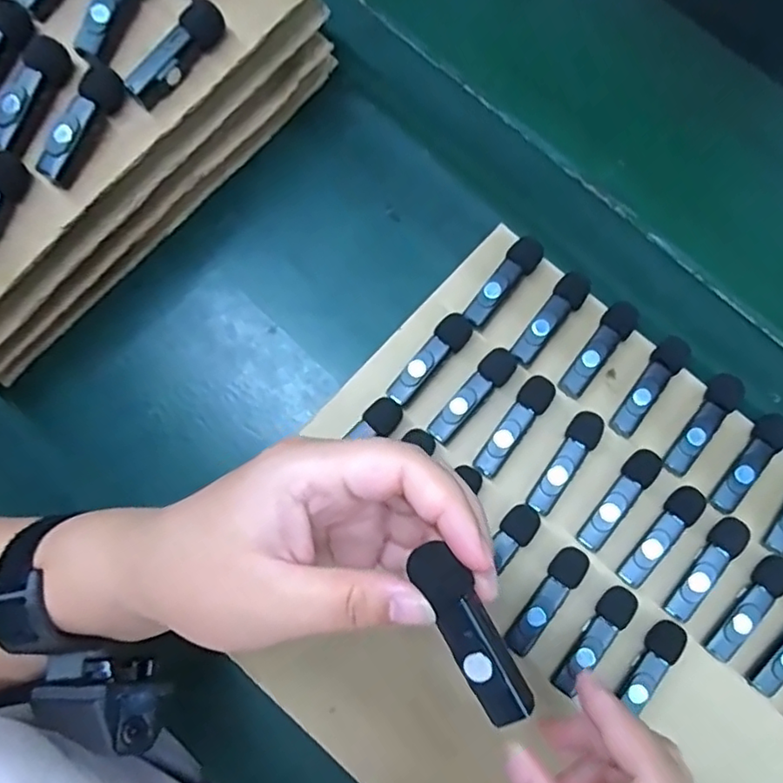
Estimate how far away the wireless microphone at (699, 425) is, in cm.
34.9
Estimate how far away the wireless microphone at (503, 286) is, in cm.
36.7
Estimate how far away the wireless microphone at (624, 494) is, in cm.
34.4
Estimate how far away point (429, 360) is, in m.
0.350
